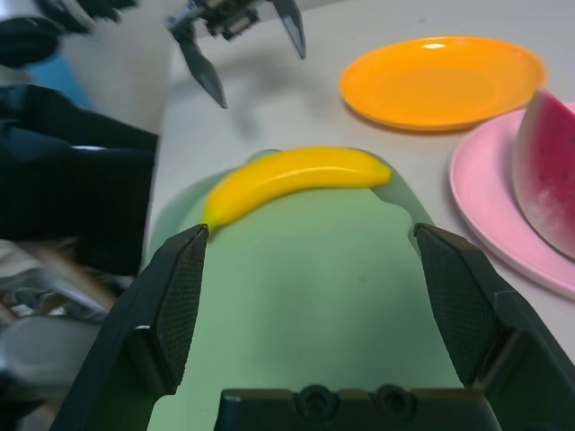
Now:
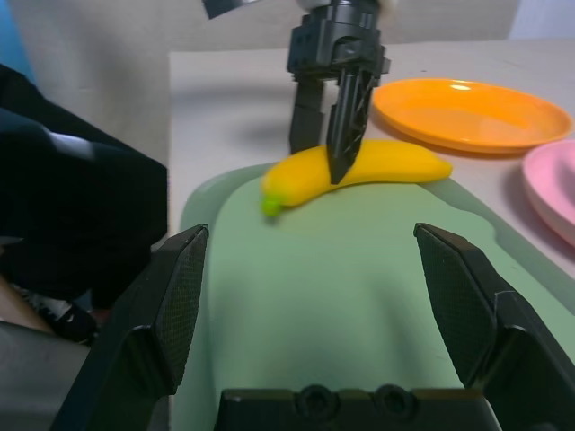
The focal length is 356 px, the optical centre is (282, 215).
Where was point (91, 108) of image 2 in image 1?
[129, 99]
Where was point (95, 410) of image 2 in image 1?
on the gripper
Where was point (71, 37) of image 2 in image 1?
[98, 37]
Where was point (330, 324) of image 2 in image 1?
[245, 325]
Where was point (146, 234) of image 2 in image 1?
hidden
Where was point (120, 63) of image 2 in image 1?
[145, 52]
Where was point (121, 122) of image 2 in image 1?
[158, 107]
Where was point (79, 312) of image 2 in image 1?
hidden
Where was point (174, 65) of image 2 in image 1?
[176, 59]
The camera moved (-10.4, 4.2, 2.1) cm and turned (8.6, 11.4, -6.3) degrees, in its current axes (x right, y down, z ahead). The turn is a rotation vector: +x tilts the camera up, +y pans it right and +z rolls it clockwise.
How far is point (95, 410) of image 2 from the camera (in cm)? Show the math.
In image 1: it moves with the camera, so can't triangulate
Depth by eye ≈ 6.2 cm
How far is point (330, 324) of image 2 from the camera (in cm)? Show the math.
In image 1: (245, 325)
Lens distortion: small
Without the rotation = (245, 325) rotated by (-8.6, -11.4, 6.3) degrees = (150, 384)
Disparity in x = 150 - 330 = -180 px
Pixels from centre = 150 - 282 = -132 px
Depth = (focal length * move right - pixels from centre * move ahead) / disparity = (356 * (-10.4) - (-132) * 2.1) / (-180) = (-3702.4 - (-277.2)) / (-180) = -3425.2 / (-180) = 19.0 cm
